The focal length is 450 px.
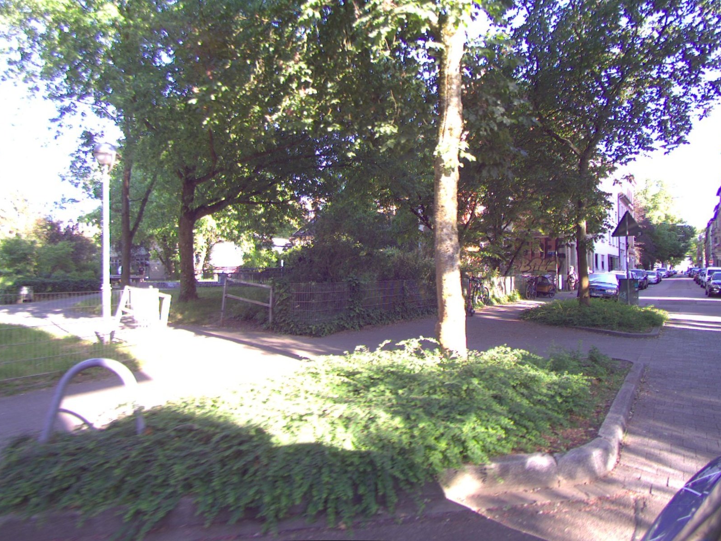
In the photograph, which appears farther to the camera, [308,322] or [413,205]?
[413,205]

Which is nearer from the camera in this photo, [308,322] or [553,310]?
[308,322]

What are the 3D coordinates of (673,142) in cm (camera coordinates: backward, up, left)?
(-1343, 358, -904)

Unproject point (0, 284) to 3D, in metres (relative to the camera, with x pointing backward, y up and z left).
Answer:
(-20.23, -0.65, 16.98)

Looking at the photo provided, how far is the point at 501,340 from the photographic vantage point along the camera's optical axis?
9.40 m

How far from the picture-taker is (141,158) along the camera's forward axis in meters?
14.6

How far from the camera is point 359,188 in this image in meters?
19.7

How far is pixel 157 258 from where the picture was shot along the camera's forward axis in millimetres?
49986

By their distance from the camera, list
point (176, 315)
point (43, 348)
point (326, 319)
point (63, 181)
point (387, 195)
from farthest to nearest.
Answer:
point (387, 195), point (63, 181), point (176, 315), point (326, 319), point (43, 348)

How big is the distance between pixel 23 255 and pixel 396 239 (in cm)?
2225

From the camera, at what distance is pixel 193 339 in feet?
30.5

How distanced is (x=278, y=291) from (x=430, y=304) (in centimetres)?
656

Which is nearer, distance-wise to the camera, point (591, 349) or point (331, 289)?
point (591, 349)

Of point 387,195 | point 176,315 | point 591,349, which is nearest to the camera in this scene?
point 591,349

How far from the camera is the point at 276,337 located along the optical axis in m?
9.47

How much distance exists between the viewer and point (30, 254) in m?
24.2

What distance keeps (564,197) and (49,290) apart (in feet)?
74.8

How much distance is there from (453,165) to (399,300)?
8080 mm

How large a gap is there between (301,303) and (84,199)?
1523 cm

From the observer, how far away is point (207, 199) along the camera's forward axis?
51.5 feet

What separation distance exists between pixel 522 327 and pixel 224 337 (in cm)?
721

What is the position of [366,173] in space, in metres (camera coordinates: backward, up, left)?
(-17.81, 3.70, -0.23)

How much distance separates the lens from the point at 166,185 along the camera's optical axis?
16833 millimetres
